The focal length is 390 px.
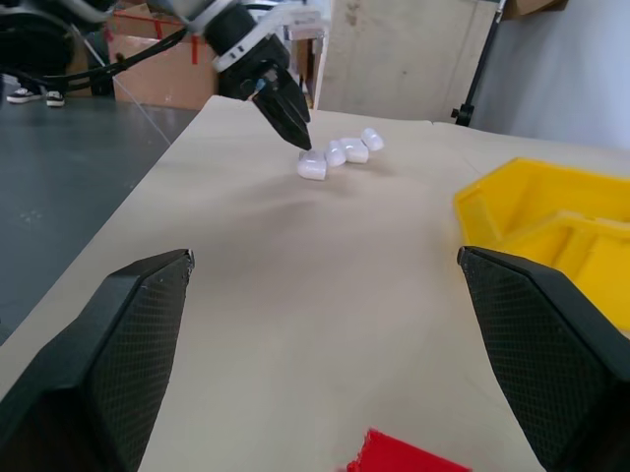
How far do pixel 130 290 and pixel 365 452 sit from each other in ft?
0.367

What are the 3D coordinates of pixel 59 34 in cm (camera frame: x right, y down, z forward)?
(-20.6, -16.6, 31.5)

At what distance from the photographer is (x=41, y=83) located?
0.327 m

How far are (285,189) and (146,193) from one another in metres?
0.136

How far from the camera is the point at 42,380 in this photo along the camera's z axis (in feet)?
0.183

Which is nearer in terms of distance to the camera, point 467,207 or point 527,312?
point 527,312

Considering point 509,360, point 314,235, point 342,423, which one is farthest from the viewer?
point 314,235

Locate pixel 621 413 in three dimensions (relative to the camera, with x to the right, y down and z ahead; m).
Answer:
(0.045, 0.025, 0.055)

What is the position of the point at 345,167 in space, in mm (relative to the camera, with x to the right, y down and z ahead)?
(43, -84, 477)

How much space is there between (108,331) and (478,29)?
141.6 cm

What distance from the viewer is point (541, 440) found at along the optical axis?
68 mm

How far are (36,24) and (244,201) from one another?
21.6cm

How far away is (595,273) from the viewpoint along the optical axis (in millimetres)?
252

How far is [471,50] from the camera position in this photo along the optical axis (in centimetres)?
121.9

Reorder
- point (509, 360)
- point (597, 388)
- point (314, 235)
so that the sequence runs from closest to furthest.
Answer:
point (597, 388) → point (509, 360) → point (314, 235)

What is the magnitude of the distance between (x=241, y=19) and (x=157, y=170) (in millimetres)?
173

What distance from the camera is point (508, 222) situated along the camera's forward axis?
1.158 feet

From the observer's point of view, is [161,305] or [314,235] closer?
[161,305]

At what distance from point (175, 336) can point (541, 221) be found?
0.772 ft

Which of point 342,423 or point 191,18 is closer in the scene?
point 342,423

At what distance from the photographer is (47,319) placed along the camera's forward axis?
21.7 cm

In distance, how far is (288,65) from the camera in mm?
360

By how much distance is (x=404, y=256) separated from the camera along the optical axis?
322 millimetres
